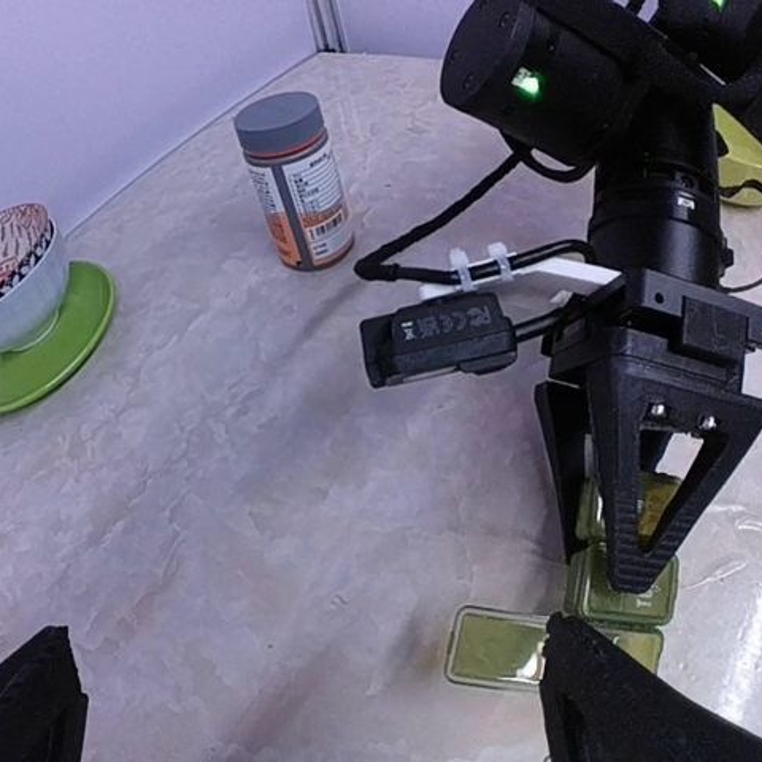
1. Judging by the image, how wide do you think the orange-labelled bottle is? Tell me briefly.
About 5.2 centimetres, judging by the image.
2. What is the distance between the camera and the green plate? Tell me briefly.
Somewhere near 37.5 centimetres.
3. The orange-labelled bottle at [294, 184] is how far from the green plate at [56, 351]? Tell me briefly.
Around 20.5 centimetres.
